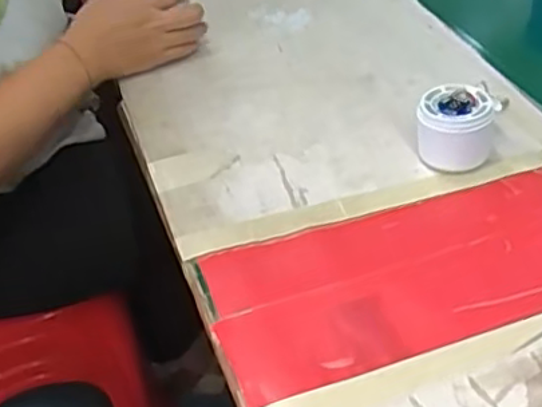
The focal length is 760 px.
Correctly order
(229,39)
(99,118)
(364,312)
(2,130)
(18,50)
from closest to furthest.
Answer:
(364,312) < (2,130) < (18,50) < (229,39) < (99,118)

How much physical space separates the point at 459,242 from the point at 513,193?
0.236 feet

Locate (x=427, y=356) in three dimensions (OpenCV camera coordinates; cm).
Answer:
(9.8, 9.5, 47.2)

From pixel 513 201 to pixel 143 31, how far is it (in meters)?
0.40

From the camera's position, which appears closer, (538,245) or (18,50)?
(538,245)

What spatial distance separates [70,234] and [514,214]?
45.2 cm

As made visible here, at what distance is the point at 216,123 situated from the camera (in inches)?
27.23

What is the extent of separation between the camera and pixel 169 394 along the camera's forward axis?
112.6cm

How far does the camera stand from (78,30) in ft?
2.39

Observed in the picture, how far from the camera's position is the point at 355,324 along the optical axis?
49.4cm

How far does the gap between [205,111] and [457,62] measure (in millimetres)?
250

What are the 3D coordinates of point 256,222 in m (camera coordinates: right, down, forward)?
(-0.011, 0.015, 0.585)

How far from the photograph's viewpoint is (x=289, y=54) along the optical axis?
0.79 metres

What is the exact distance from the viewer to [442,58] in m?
0.75

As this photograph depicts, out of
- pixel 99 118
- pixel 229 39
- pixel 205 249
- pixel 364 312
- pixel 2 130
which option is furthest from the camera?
pixel 99 118

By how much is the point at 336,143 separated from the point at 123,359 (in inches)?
21.00

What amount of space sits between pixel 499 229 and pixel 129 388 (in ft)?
2.17

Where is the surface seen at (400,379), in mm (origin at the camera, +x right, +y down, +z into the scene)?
(79, 107, 460)

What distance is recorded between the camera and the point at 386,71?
28.62 inches

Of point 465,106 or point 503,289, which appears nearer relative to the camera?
point 503,289

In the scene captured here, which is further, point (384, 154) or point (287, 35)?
point (287, 35)

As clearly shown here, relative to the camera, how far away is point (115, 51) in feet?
2.49

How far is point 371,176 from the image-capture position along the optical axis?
62.0cm
